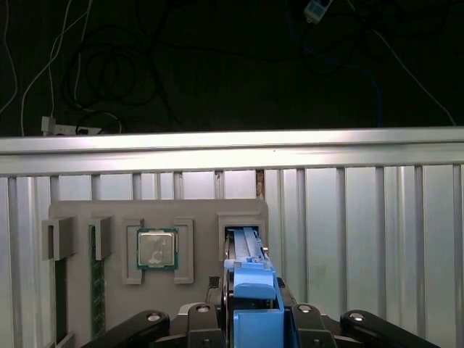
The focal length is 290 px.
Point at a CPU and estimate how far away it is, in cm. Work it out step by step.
Position in the image: (156, 248)
Endpoints: (136, 249), (177, 249)
Span in pixels = 177 - 136 = 41 px
Physical span ~ 3.6 cm
Depth = focal length * physical span / span in pixels = 290 * 3.6 / 41 = 25.5 cm
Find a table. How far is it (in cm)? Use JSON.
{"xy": [363, 231], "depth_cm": 28.6}
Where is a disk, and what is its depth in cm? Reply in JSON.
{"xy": [245, 247], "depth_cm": 18.8}
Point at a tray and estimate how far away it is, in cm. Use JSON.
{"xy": [196, 209], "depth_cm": 27.0}
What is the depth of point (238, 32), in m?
1.116
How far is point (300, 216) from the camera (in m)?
0.284
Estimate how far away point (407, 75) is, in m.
1.140
